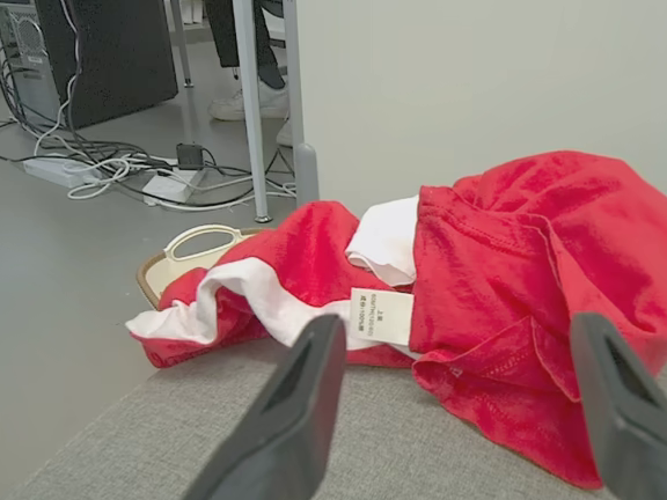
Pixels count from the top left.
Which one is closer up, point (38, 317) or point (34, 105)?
Point (38, 317).

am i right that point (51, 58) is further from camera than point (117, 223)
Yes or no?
Yes.

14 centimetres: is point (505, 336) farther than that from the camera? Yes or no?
Yes.

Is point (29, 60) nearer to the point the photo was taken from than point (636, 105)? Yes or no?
No.

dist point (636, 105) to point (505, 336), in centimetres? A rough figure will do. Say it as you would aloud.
Fifty-nine centimetres.

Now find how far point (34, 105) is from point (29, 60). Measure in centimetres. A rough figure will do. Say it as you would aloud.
Fifteen centimetres.

